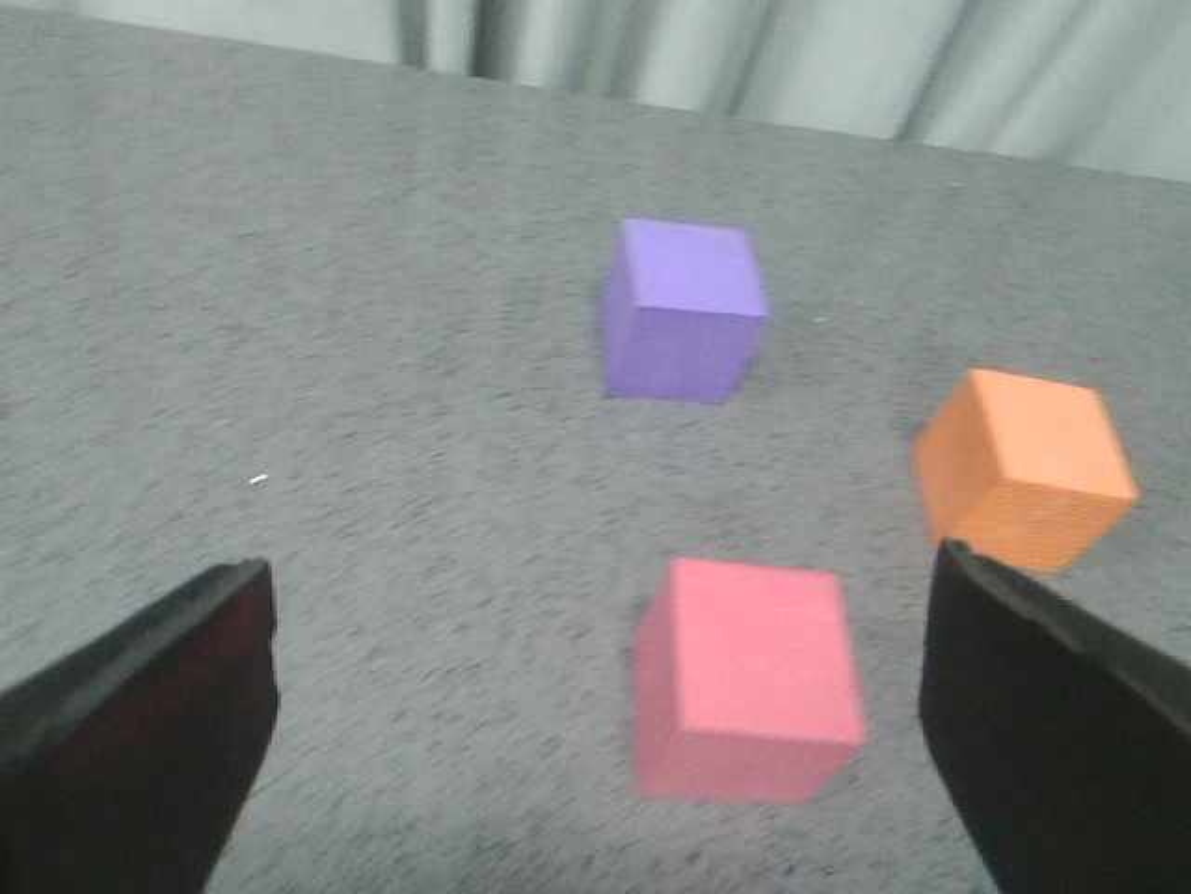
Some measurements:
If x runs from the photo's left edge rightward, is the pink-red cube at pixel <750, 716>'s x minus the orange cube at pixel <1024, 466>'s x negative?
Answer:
Yes
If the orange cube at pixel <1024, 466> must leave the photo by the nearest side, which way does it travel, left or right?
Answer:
Right
